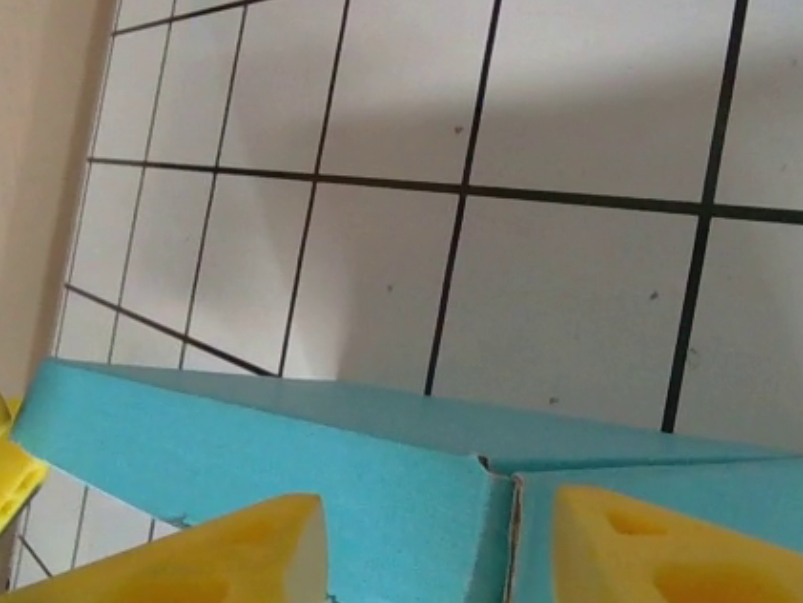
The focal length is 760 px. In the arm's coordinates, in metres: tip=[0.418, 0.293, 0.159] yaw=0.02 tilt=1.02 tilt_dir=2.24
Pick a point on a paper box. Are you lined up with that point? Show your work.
Paper box: at (433, 487)
Spot straight below the gripper: (737, 500)
Gap right in the image ≈ -0.017 m
Gap up in the image ≈ 0.004 m
Image right, in the arm's axes = (cos(yaw), sin(yaw)) = (cos(0.02), sin(0.02)) = (1.000, 0.020)
Image up, in the arm's axes = (-sin(yaw), cos(yaw)) = (-0.020, 1.000)
Move = gap right · image right + gap up · image up = -0.017 · (1.000, 0.020) + 0.004 · (-0.020, 1.000) = (-0.017, 0.004) m
Goal = tip + move = (0.418, 0.293) + (-0.017, 0.004) = (0.401, 0.297) m
Distance to move = √((-0.017)² + 0.004²) = 0.017 m
Lined up (within 0.02 m)? 0.017 < 0.02, so yes
